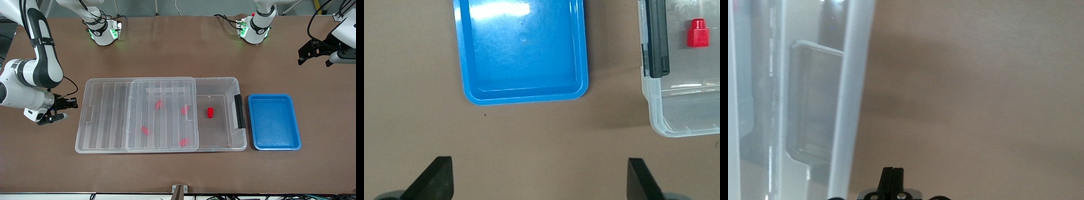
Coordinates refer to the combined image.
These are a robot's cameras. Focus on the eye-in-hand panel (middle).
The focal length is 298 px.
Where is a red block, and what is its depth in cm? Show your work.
Pixel: (697, 32)
Opposite edges: (698, 18), (698, 47)
Size in pixels = 47 − 18 = 29 px
Actual size ≈ 5.8 cm
Depth = focal length × actual size ÷ size in pixels = 298 × 5.8 ÷ 29 = 59.6 cm
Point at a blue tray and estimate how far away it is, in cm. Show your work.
Pixel: (519, 32)
Opposite edges: (456, 27), (583, 16)
Size in pixels = √((583 − 456)² + (27 − 16)²) = 127 px
Actual size ≈ 26.5 cm
Depth = focal length × actual size ÷ size in pixels = 298 × 26.5 ÷ 127 = 62.2 cm
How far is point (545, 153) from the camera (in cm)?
66.8
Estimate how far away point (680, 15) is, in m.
0.621
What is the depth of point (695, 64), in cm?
63.3
